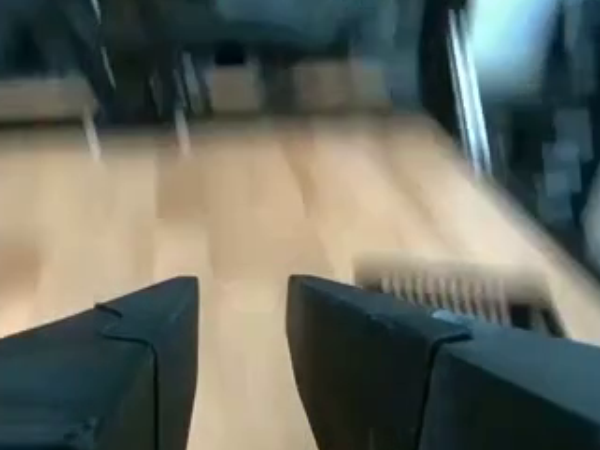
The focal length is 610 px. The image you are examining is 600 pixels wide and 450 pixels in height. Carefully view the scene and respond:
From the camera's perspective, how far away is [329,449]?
0.298ft

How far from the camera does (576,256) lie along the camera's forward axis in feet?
1.792

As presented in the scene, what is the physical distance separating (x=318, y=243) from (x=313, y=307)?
439 mm

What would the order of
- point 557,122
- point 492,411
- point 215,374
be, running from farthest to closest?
1. point 557,122
2. point 215,374
3. point 492,411

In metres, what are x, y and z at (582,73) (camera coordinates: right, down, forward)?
(0.331, -0.183, 0.787)

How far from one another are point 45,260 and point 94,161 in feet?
0.622

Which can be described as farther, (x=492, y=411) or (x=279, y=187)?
(x=279, y=187)

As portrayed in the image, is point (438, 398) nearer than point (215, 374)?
Yes

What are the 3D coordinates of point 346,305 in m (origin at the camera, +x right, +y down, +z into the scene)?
(0.006, 0.011, 0.088)

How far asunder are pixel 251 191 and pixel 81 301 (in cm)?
22.6

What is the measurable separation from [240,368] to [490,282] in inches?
8.60

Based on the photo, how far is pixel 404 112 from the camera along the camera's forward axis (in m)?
0.795

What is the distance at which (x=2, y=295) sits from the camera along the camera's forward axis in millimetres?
434

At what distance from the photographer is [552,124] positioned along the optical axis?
2.564ft

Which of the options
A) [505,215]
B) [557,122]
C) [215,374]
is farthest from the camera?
[557,122]

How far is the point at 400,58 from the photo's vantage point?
0.837 metres

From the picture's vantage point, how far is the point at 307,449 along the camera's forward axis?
1.161 feet

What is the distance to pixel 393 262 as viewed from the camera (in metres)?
0.521

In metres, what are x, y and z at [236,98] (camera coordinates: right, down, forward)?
(-0.081, -0.160, 0.754)

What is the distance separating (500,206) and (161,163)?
0.342 m

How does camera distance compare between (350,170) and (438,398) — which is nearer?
(438,398)

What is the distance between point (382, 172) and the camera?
663mm

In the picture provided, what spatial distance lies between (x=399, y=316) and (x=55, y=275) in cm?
44.0
